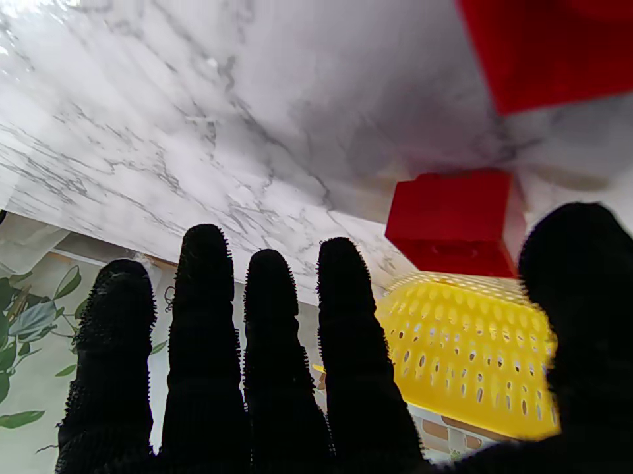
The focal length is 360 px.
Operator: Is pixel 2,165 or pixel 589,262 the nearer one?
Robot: Pixel 589,262
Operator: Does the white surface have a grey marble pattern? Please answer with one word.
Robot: Yes
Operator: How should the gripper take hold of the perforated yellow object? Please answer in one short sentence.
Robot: It should grasp the object gently by its rim so as not to bend its perforated sides.
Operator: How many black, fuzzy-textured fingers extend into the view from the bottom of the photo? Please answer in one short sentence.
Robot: Five black fingers extend into the view.
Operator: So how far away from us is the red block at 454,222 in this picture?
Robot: 102 millimeters
